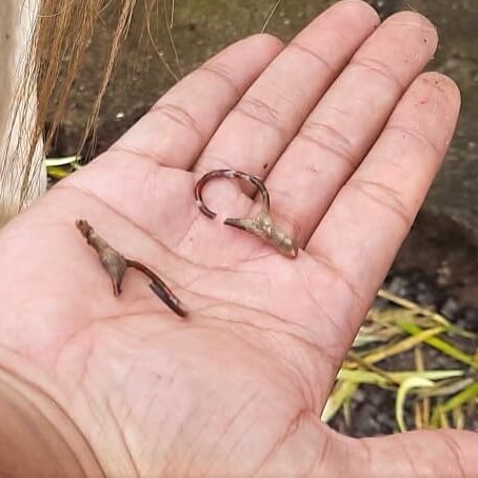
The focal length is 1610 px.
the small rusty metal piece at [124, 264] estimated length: 4.4 centimetres.
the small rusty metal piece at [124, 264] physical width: 1.2 centimetres.
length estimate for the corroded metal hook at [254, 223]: 4.0 centimetres.
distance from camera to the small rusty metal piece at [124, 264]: 50.2 centimetres.
